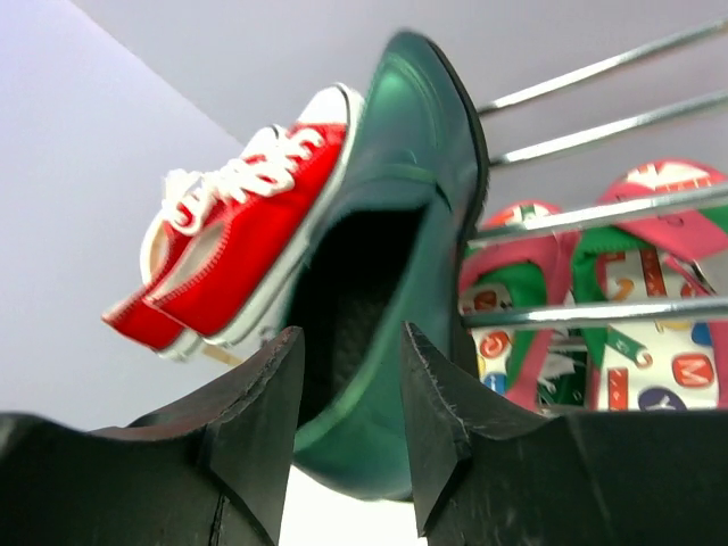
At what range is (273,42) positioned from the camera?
479 millimetres

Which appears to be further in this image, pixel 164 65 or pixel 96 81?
pixel 164 65

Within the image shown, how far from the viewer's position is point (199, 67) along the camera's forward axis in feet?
1.847

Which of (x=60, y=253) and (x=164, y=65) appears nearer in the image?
(x=60, y=253)

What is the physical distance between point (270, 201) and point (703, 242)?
0.280m

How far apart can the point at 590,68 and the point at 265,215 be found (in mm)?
258

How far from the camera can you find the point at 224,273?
0.328 metres

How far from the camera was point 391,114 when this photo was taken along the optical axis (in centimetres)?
26.1

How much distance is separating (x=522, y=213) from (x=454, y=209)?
0.208 metres

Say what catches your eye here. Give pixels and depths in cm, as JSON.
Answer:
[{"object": "glossy dark teal dress shoe", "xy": [421, 149], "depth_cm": 23.2}]

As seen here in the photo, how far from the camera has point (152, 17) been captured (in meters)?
0.515

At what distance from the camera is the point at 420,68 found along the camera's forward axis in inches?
10.45

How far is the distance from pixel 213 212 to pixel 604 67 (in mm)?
307

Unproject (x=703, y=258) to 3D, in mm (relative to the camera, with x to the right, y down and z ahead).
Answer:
(195, -10, 257)

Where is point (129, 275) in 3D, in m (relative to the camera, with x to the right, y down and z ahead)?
(-0.312, 0.000, 0.588)

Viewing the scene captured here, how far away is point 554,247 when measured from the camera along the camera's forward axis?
34.6 centimetres

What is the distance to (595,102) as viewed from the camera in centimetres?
39.0

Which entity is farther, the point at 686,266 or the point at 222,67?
the point at 222,67
